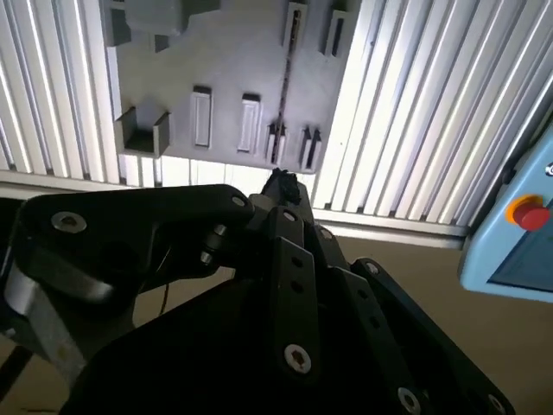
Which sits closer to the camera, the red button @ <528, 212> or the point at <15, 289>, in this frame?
The nearer one is the point at <15, 289>.

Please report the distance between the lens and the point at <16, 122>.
The depth is 347 mm.

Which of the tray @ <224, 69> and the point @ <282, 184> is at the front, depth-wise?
It's the point.

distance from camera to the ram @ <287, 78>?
It's roughly 318 mm from the lens.

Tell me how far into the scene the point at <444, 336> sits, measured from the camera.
Roughly 94 mm.

